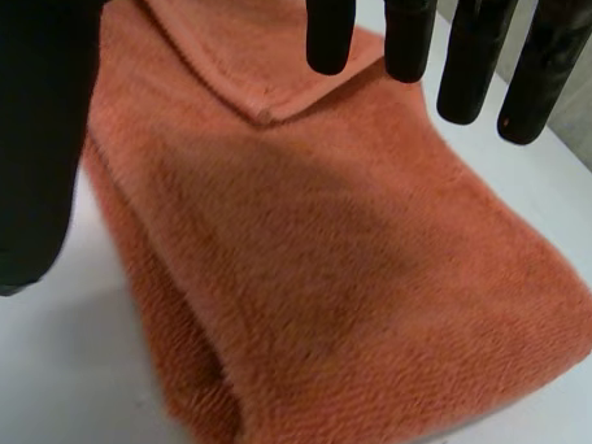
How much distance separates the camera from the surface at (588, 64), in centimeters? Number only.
60.2
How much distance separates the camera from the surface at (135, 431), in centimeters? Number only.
13.5
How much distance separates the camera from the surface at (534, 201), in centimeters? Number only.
41.1
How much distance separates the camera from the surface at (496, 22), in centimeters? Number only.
12.2
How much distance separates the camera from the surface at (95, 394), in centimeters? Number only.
13.7
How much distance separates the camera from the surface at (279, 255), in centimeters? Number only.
15.6
